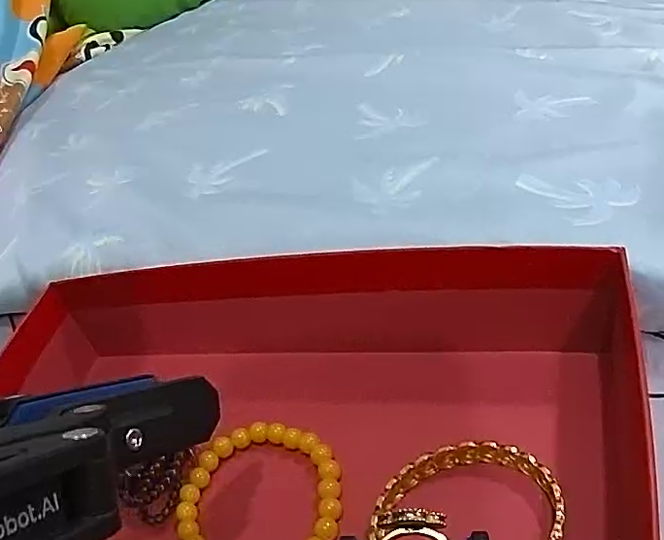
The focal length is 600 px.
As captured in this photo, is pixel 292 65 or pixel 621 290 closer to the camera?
pixel 621 290

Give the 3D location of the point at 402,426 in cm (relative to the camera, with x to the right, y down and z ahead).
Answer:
(2.4, 5.3, 19.9)

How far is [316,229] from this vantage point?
9.85 inches

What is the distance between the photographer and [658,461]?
160 millimetres

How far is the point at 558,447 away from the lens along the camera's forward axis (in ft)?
0.573

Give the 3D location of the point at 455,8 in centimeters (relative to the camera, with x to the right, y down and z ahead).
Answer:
(9.5, -22.7, 47.1)

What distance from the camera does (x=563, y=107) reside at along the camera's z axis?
0.289 meters

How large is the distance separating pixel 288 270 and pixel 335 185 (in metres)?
0.072

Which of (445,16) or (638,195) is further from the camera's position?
(445,16)

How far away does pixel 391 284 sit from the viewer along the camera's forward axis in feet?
0.680

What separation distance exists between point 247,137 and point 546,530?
0.267 m

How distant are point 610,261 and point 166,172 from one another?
247 millimetres

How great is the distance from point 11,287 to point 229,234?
14.2cm

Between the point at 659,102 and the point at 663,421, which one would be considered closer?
the point at 663,421

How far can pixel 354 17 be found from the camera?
50.2 centimetres

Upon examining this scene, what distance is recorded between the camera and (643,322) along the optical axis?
0.191 m

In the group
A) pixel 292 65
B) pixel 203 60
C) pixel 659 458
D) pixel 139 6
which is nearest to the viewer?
pixel 659 458

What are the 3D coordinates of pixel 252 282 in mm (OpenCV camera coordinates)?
(-29, 4, 224)

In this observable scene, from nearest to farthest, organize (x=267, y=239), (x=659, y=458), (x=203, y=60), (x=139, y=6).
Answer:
1. (x=659, y=458)
2. (x=267, y=239)
3. (x=203, y=60)
4. (x=139, y=6)

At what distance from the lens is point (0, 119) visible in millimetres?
486

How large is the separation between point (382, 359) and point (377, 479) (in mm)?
52

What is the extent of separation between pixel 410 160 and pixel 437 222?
5.3 cm

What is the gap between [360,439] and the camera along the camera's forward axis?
19.9 cm
